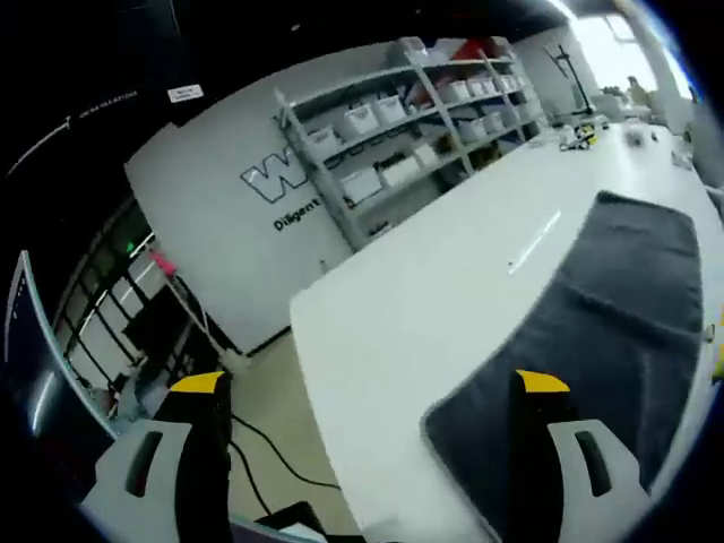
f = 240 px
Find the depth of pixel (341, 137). 198.4 centimetres
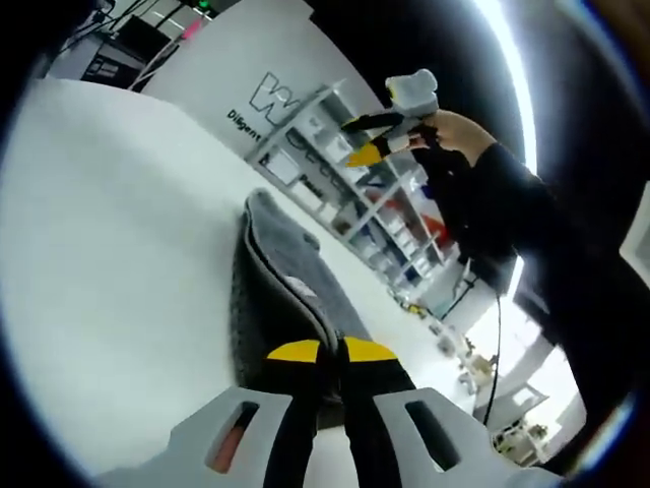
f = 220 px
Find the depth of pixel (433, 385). 33.5 centimetres
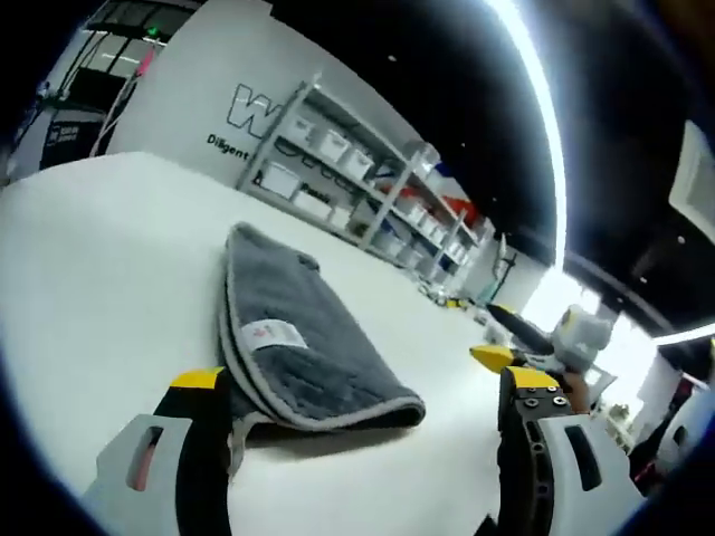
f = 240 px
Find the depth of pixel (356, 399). 15.1 centimetres
